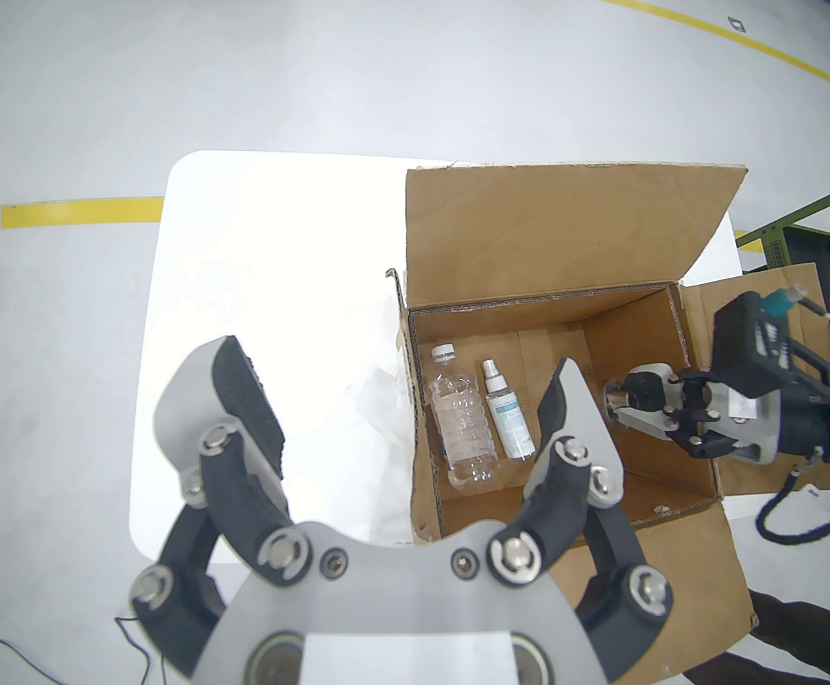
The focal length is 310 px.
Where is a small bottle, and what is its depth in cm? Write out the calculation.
Pixel: (502, 403)
Edges: (486, 360), (524, 459)
Size in pixels = √((524 − 486)² + (459 − 360)²) = 106 px
Actual size ≈ 13.9 cm
Depth = focal length × actual size / size in pixels = 310 × 13.9 / 106 = 40.7 cm
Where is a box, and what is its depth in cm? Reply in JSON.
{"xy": [528, 267], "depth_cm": 28.2}
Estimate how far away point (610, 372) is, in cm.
43.3
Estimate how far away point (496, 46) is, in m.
1.36
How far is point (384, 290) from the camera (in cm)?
46.3
